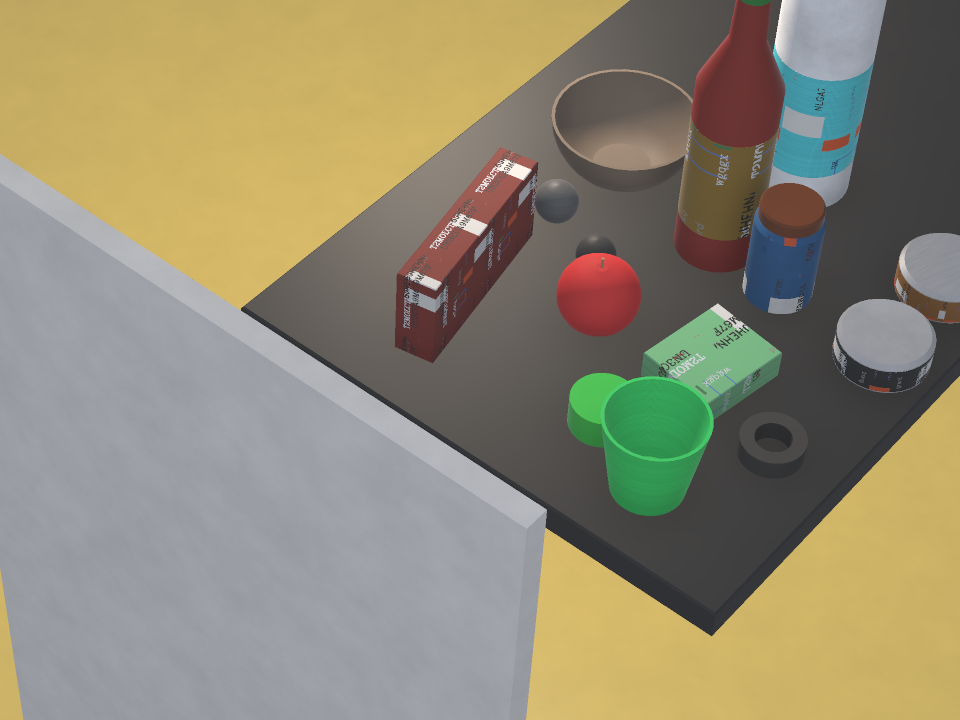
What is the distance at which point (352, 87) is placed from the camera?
11.427 ft

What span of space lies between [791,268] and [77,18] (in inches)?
65.51

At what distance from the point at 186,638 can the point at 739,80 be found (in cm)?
64.3

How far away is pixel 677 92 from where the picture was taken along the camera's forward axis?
2.329 metres

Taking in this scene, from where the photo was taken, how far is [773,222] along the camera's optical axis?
2.142 meters

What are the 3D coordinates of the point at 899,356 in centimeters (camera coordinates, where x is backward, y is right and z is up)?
(-214.3, 35.4, 0.3)

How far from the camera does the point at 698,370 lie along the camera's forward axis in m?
2.130

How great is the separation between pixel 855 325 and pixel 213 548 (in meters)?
0.629

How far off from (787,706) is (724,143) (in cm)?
89.2

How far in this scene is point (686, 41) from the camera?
8.082ft

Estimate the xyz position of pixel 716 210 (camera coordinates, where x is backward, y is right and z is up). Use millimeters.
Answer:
(-2196, 204, 129)

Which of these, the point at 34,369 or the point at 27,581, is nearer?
the point at 34,369

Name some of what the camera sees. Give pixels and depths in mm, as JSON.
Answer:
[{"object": "bowl", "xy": [622, 128], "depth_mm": 2360}, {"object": "cup", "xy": [653, 432], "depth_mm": 2080}]

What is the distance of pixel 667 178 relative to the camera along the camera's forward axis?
7.487 feet

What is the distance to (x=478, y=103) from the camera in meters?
3.472

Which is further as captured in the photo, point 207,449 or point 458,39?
point 458,39

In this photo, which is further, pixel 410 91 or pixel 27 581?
pixel 410 91

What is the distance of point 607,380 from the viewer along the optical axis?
2.117 metres
